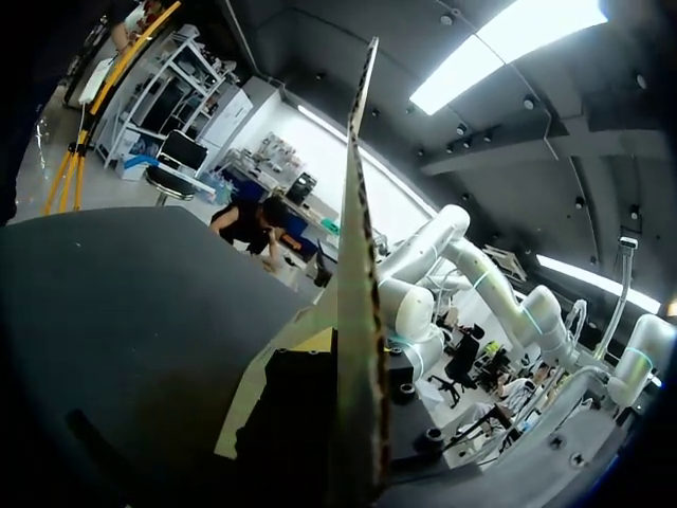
**depth from camera for pixel (274,308)
No need to be exact.**
54 centimeters

**Based on this photo, what's the distance between pixel (438,125) and pixel (508,201)? No need to be exact.**
197 centimeters

**distance camera pixel (174,144)
No need to be exact.**
102 centimeters

**How far is pixel (172,167) located from pixel (174,144)? No need to be exact.**
17 centimeters

**Checking: how far is pixel (508,201) from my camera right now? No need to be exact.**
332 centimeters

**Compare the depth of pixel (172,167) and pixel (174,347); which is closer to the camera?**
pixel (174,347)

**Tell me: pixel (395,375) or pixel (438,125), which is nearer the camera?**
pixel (395,375)

**Estimate the real-world distance between pixel (174,347) and pixel (274,308). No need to be exact.**
32 centimeters

